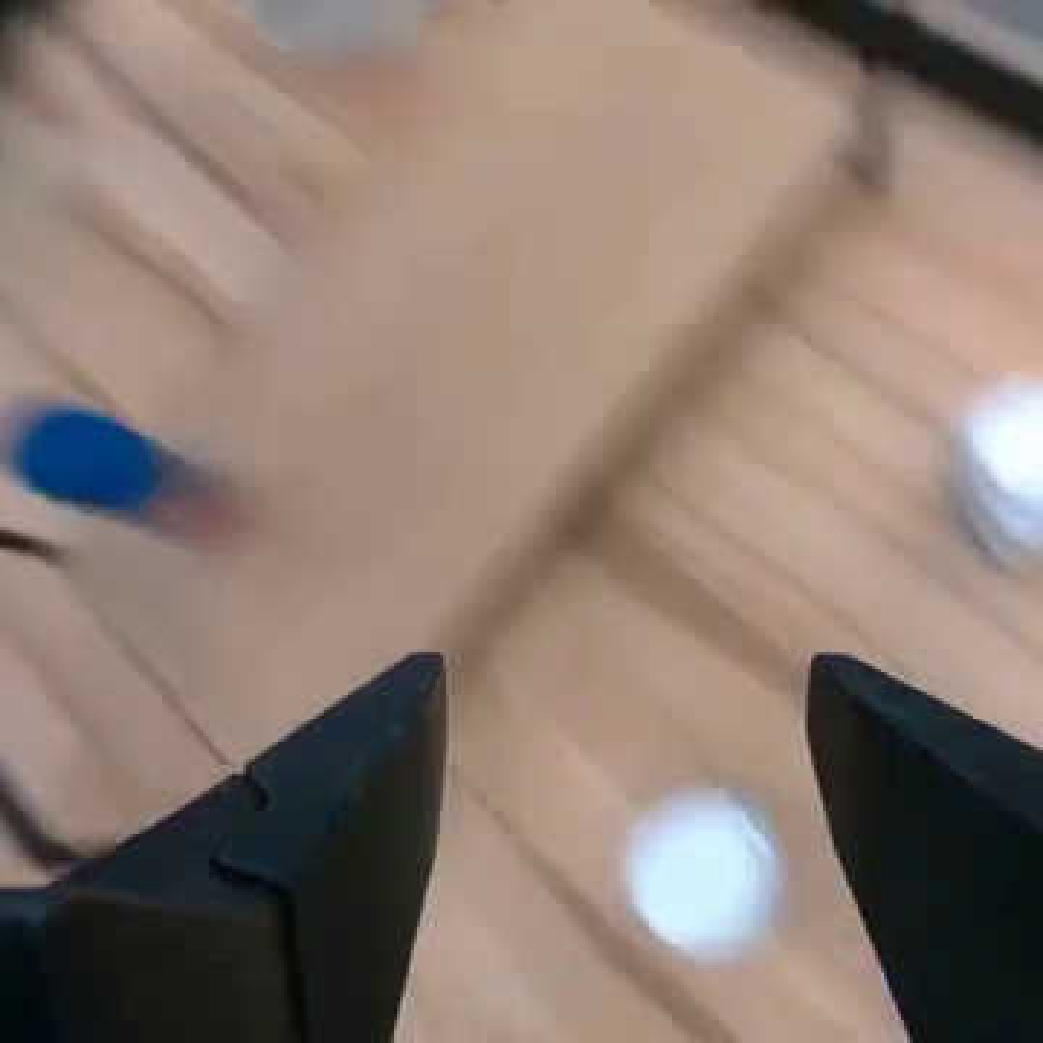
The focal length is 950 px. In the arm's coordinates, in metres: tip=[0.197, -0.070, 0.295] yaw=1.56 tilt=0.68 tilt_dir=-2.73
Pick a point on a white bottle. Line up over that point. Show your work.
White bottle: at (1035, 450)
Where the gripper would land: (806, 750)
Offset right in the image ≈ 0.087 m
Offset up in the image ≈ 0.098 m
Image right, in the arm's axes = (cos(yaw), sin(yaw)) = (cos(1.56), sin(1.56)) = (0.011, 1.000)
Image up, in the arm's axes = (-sin(yaw), cos(yaw)) = (-1.000, 0.011)
Move = offset right · image right + offset up · image up = 0.087 · (0.011, 1.000) + 0.098 · (-1.000, 0.011) = (-0.097, 0.088) m
Target = tip + move = (0.197, -0.070) + (-0.097, 0.088) = (0.100, 0.018) m
Length of the move = √((-0.097)² + 0.088²) = 0.131 m
Already lined up (within 0.02 m)? 0.131 ≥ 0.02, so no
